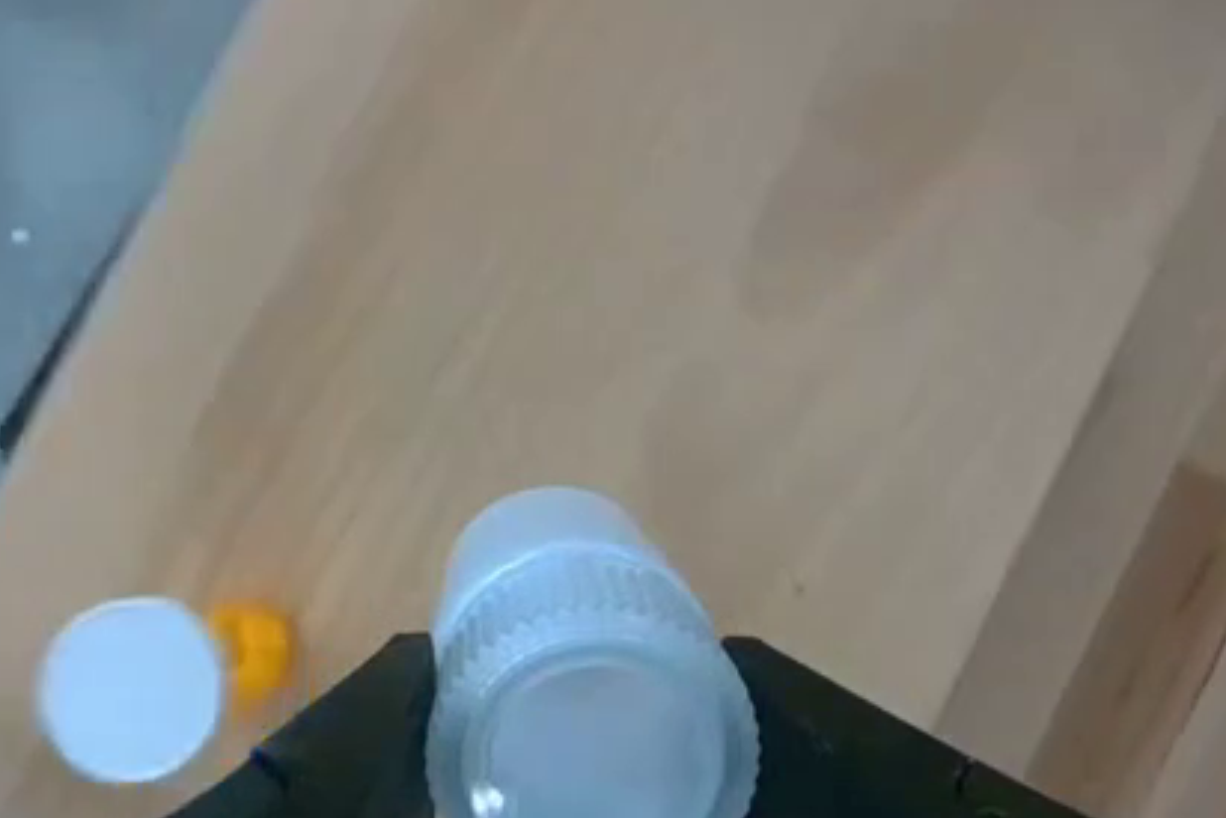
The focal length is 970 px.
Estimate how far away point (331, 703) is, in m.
0.09
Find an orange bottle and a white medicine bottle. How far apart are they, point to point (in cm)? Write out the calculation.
Orange bottle: at (138, 688), depth: about 13.9 cm
White medicine bottle: at (584, 715), depth: about 8.9 cm
Gap in the image plane: about 6.1 cm
Depth gap = 13.9 - 8.9 = 5.0 cm
Total distance = sqrt(gap in the image plane^2 + depth gap^2) = sqrt(6.1^2 + 5.0^2) = 7.9 cm
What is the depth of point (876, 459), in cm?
19.9
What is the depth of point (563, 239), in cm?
20.2
